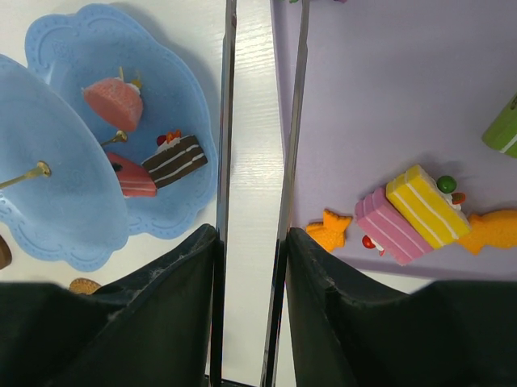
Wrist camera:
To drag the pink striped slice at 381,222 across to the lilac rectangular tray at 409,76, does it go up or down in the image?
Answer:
up
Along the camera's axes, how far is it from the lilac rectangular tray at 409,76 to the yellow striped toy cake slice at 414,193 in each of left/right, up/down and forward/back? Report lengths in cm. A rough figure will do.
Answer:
right 1 centimeter, down 9 centimeters and forward 1 centimeter
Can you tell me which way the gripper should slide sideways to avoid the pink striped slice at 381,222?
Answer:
left
